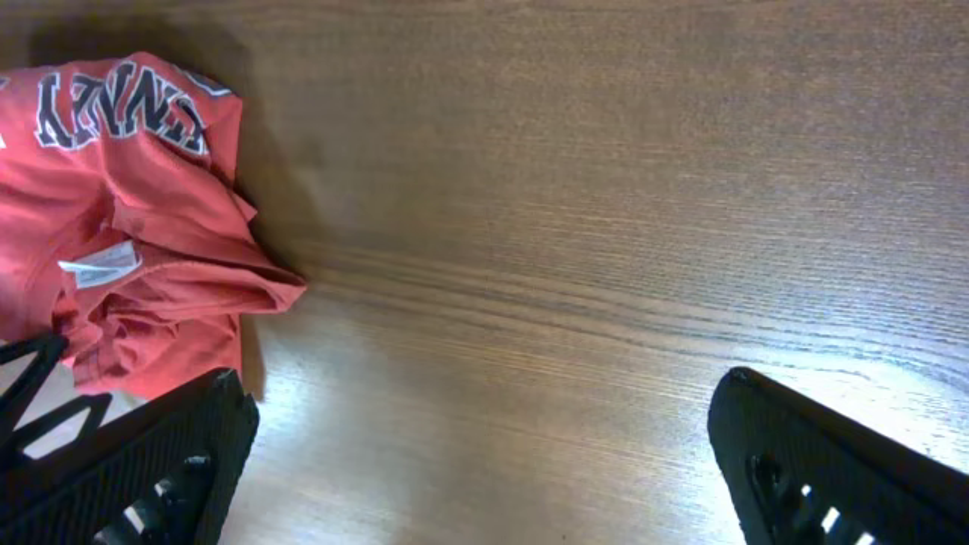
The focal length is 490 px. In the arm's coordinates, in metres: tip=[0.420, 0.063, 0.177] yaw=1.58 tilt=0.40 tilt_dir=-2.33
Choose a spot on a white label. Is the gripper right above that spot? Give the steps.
White label: at (106, 265)
Spot straight below the gripper: (580, 283)
Gap right in the image ≈ -0.283 m
Gap up in the image ≈ 0.005 m
Image right, in the arm's axes = (cos(yaw), sin(yaw)) = (cos(1.58), sin(1.58)) = (-0.009, 1.000)
Image up, in the arm's axes = (-sin(yaw), cos(yaw)) = (-1.000, -0.009)
Move = gap right × image right + gap up × image up = -0.283 × (-0.009, 1.000) + 0.005 × (-1.000, -0.009) = (-0.002, -0.283) m
Target = tip + move = (0.420, 0.063) + (-0.002, -0.283) = (0.418, -0.220) m
Length of the move = √((-0.002)² + (-0.283)²) = 0.283 m
Lined up (within 0.02 m)? 0.283 ≥ 0.02, so no
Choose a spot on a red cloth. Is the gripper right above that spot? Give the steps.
Red cloth: at (118, 127)
Spot straight below the gripper: (580, 283)
Gap right in the image ≈ -0.262 m
Gap up in the image ≈ 0.087 m
Image right, in the arm's axes = (cos(yaw), sin(yaw)) = (cos(1.58), sin(1.58)) = (-0.009, 1.000)
Image up, in the arm's axes = (-sin(yaw), cos(yaw)) = (-1.000, -0.009)
Move = gap right × image right + gap up × image up = -0.262 × (-0.009, 1.000) + 0.087 × (-1.000, -0.009) = (-0.085, -0.263) m
Target = tip + move = (0.420, 0.063) + (-0.085, -0.263) = (0.335, -0.200) m
Length of the move = √((-0.085)² + (-0.263)²) = 0.276 m
Lined up (within 0.02 m)? 0.276 ≥ 0.02, so no
